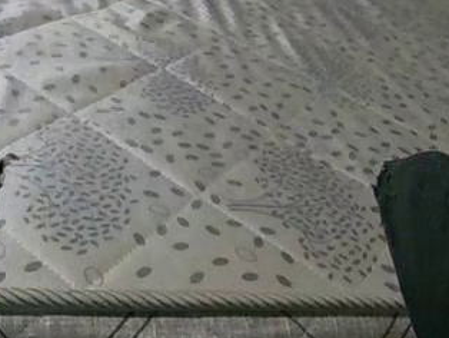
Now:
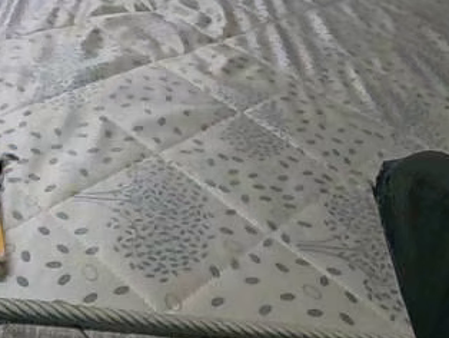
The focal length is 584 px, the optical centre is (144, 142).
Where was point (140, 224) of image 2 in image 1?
[53, 191]
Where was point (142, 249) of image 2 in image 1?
[56, 219]
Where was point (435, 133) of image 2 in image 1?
[360, 86]
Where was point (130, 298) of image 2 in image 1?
[44, 275]
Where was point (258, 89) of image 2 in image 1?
[179, 44]
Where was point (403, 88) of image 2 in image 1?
[327, 42]
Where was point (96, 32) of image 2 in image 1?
out of view
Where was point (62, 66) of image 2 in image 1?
out of view
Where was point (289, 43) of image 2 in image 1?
out of view
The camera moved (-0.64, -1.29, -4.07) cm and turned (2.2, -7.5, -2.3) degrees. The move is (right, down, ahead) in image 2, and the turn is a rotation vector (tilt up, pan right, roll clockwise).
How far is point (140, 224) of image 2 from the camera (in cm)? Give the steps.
In image 1: (53, 191)
Lens distortion: small
With the camera's turn undone = (53, 191) rotated by (-2.2, 7.5, 2.3) degrees = (128, 211)
Parallax in y = 211 − 224 = -13 px
Pixels from centre = 211 − 142 = 69 px
Depth = (focal length × move down − pixels from centre × move ahead) ÷ parallax = (584 × (-1.29) − 69 × (-4.07)) ÷ (-13) = (-753.36 − (-280.83)) ÷ (-13) = -472.53 ÷ (-13) = 36.3 cm
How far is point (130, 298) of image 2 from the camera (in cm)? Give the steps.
In image 1: (44, 275)
Lens distortion: small
With the camera's turn undone = (44, 275) rotated by (-2.2, 7.5, 2.3) degrees = (115, 294)
Parallax in x = 115 − 130 = -15 px
Pixels from centre = 115 − 144 = -29 px
Depth = (focal length × move right − pixels from centre × move ahead) ÷ parallax = (584 × (-0.64) − (-29) × (-4.07)) ÷ (-15) = (-373.76 − 118.03) ÷ (-15) = -491.79 ÷ (-15) = 32.8 cm
